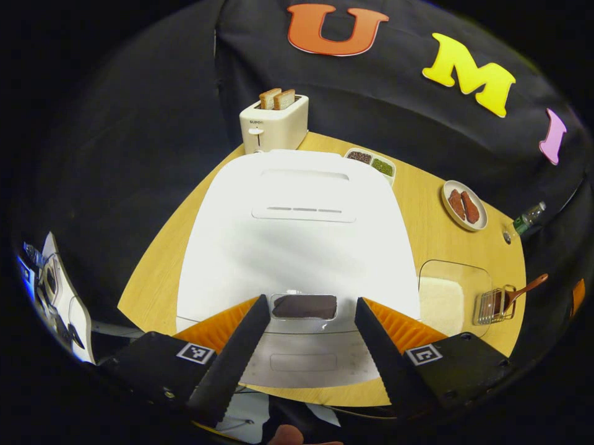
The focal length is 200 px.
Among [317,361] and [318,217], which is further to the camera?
[318,217]

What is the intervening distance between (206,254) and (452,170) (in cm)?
81.8

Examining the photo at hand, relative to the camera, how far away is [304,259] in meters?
0.16

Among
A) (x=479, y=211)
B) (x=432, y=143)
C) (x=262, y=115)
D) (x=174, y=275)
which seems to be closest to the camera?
(x=174, y=275)

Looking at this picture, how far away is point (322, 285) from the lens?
15.2 cm

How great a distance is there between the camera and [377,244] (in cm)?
17.3

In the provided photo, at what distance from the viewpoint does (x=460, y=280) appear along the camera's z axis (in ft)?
0.92

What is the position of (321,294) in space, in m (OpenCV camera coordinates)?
(0.019, 0.065, 0.147)

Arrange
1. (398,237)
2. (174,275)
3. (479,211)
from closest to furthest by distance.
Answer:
(398,237), (174,275), (479,211)

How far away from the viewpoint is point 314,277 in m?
0.15

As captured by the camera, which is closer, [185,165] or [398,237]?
[398,237]

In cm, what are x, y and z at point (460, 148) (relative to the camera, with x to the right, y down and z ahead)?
(56.3, -30.7, 46.9)

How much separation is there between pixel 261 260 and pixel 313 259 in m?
0.04

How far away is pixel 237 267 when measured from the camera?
15.8cm

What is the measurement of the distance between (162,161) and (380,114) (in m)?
0.80

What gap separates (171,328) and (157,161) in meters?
0.64

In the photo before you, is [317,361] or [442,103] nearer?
[317,361]

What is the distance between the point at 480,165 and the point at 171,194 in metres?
1.26

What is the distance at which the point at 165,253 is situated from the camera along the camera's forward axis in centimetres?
35.2

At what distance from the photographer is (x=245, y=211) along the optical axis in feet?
0.63

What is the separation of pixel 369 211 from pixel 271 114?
12.98 inches

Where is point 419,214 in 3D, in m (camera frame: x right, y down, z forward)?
(0.297, -0.024, 0.413)

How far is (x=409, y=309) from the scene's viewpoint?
0.14m
